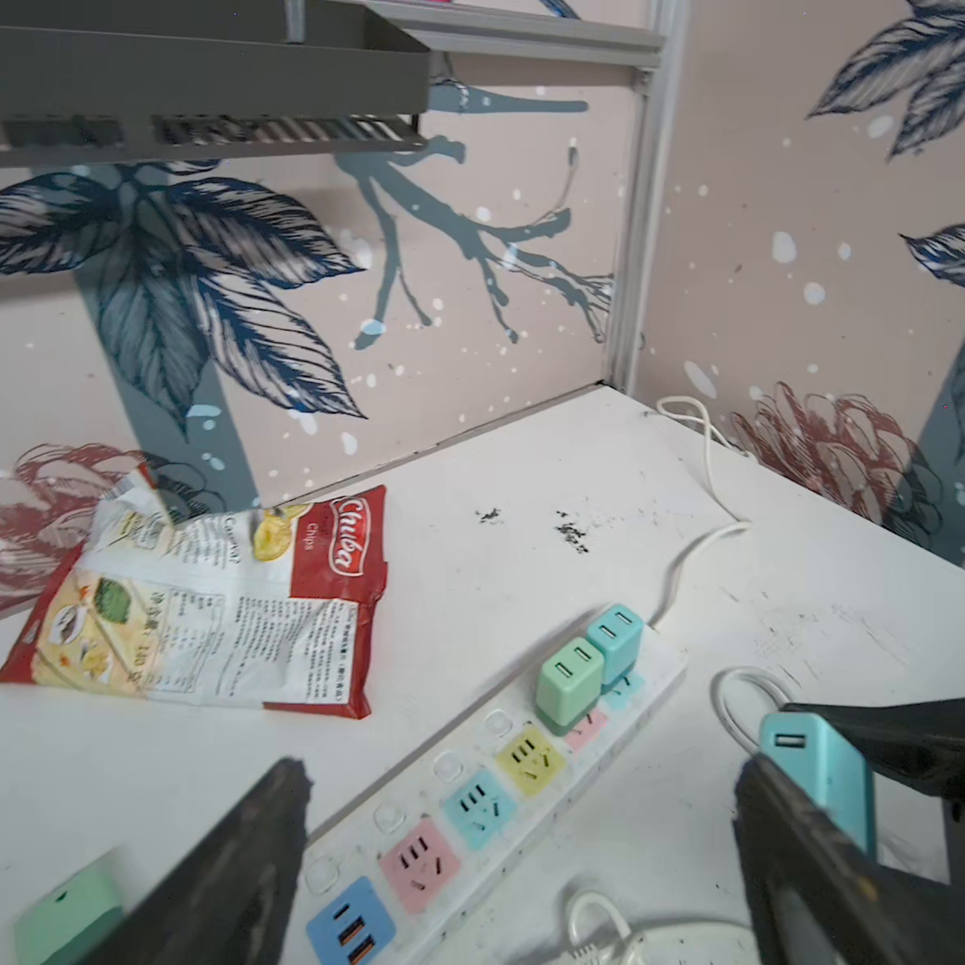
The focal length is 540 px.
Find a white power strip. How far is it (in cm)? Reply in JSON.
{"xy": [412, 859], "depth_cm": 30.0}
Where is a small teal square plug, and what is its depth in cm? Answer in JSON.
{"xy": [616, 628], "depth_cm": 37.4}
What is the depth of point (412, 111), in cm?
40.1
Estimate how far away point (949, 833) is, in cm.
21.8
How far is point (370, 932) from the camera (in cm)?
27.4
